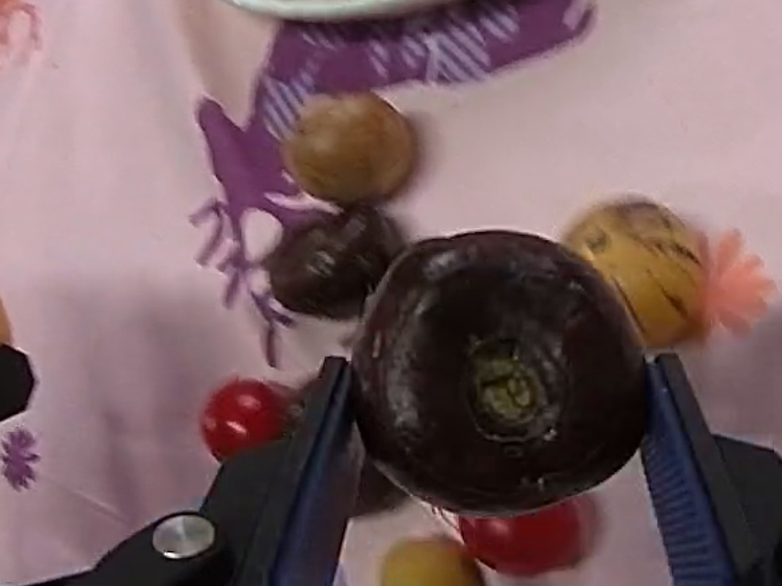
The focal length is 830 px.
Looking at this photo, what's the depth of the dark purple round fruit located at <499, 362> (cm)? The camera is 11.1 centimeters from the dark purple round fruit located at <499, 362>.
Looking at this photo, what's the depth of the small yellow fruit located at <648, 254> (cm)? The camera is 20.3 centimeters from the small yellow fruit located at <648, 254>.
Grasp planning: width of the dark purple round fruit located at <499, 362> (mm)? Just about 40 millimeters.
